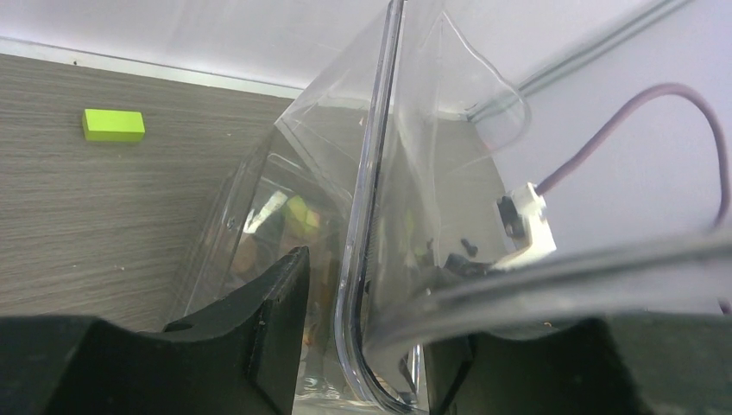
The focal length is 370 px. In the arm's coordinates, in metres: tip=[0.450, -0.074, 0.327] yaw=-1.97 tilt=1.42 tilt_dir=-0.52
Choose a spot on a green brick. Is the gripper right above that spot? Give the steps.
Green brick: pixel (110, 125)
Where the gripper would land: (167, 346)
Gap right in the picture: about -0.109 m
Gap up in the picture: about 0.199 m
Picture right, in the arm's axes = (cos(yaw), sin(yaw)) = (cos(-1.97), sin(-1.97)) = (-0.389, -0.921)
Picture up, in the arm's axes = (-sin(yaw), cos(yaw)) = (0.921, -0.389)
Move = gap right * picture right + gap up * picture up = -0.109 * (-0.389, -0.921) + 0.199 * (0.921, -0.389) = (0.226, 0.023) m
New position = tip + move = (0.450, -0.074) + (0.226, 0.023) = (0.676, -0.051) m
Length of the move = sqrt(0.226^2 + 0.023^2) = 0.227 m
Lined up (within 0.02 m)? 0.227 >= 0.02, so no
